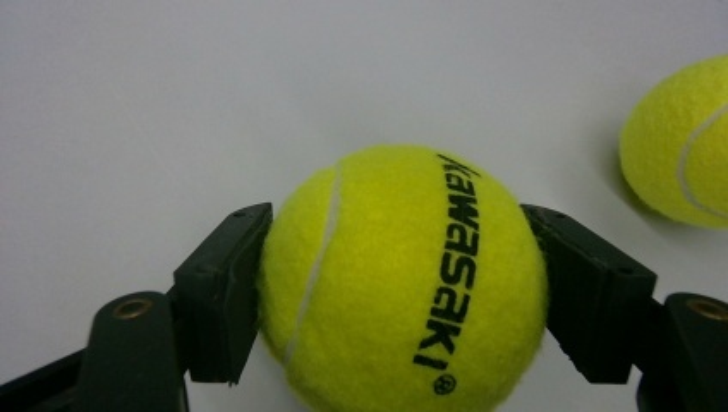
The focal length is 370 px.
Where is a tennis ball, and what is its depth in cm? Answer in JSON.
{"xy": [402, 278], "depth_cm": 6.4}
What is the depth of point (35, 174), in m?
0.149
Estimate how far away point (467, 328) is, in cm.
6.5
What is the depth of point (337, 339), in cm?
6.7
